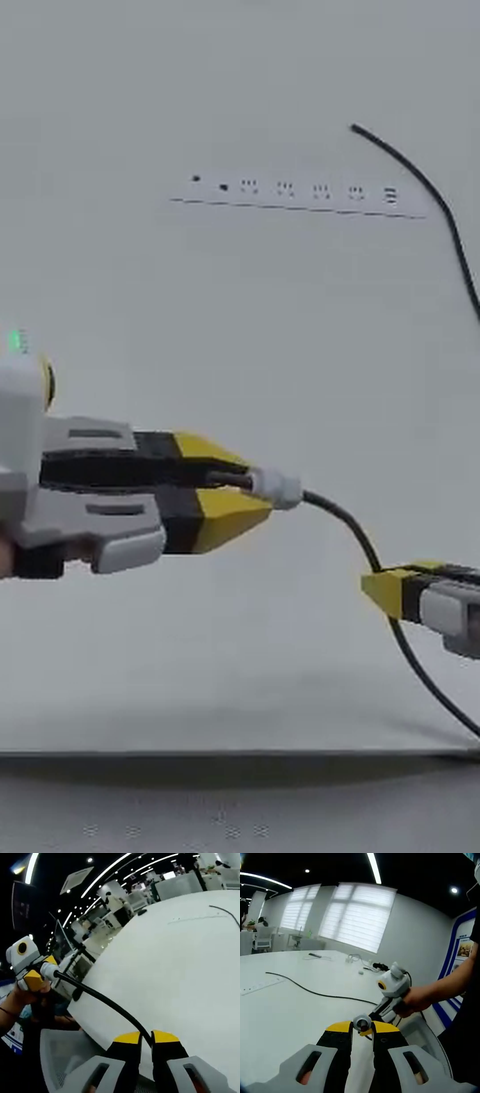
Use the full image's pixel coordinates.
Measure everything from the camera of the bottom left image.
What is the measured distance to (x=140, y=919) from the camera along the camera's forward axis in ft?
2.537

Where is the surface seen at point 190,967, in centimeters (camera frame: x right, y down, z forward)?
(17.7, -1.7, 23.8)

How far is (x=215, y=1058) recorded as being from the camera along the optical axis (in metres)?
0.082

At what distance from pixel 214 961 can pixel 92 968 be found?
24.79 inches

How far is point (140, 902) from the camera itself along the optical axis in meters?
2.505

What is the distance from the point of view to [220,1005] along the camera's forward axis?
0.134 meters

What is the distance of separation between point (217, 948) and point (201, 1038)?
240 mm

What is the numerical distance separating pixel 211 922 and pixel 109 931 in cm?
470.7

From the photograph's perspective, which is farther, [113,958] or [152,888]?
[152,888]

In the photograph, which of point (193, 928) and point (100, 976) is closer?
point (193, 928)

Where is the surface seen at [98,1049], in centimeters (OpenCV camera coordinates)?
(-7.9, 22.7, 27.3)

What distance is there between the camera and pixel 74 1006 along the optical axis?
0.525 meters

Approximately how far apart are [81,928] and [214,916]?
6.214 m

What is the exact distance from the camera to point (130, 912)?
11.106ft

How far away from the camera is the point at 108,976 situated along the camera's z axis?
47.8 centimetres

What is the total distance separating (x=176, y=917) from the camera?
0.459 metres

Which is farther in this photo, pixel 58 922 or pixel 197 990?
pixel 58 922

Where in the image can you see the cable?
[100, 999]
